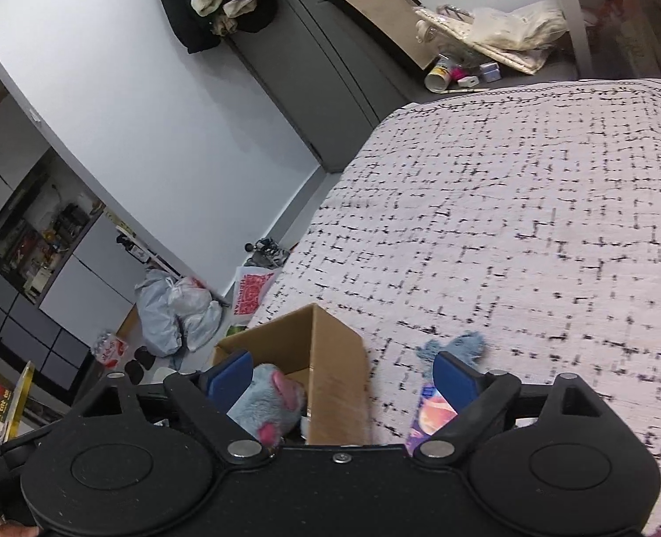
How far back from the lens is the small blue plush at (462, 344)? Answer in inches. Leave out the unit. -> 10.6
Are the camera and the surface at (479, 157) separated by more than 40in? (Y/N) -> N.
What depth would a depth sensor at the camera report for the surface at (418, 130)? Answer in inches. Leave out the unit. -> 23.4
What depth would a depth sensor at the camera report for the surface at (536, 394)? Answer in inches. Leave out the unit. -> 2.9
Give me the depth of the surface at (334, 193). Answer in inches. Leave out the unit. -> 23.8
